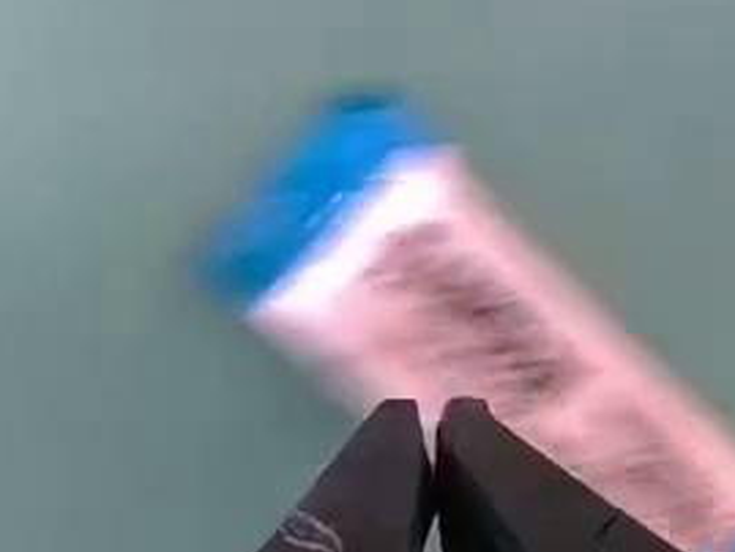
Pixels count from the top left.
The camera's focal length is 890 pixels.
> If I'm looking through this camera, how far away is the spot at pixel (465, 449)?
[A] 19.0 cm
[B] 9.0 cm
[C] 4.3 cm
B
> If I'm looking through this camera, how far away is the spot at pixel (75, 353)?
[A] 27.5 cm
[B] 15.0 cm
B
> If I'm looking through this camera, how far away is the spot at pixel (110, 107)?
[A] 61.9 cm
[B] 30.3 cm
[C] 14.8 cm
C
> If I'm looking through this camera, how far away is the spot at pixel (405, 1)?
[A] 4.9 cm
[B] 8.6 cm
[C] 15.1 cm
C
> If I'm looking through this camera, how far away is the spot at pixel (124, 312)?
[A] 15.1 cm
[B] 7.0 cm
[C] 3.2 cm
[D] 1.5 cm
A
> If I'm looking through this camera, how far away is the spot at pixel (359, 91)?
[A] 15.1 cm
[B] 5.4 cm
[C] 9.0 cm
A
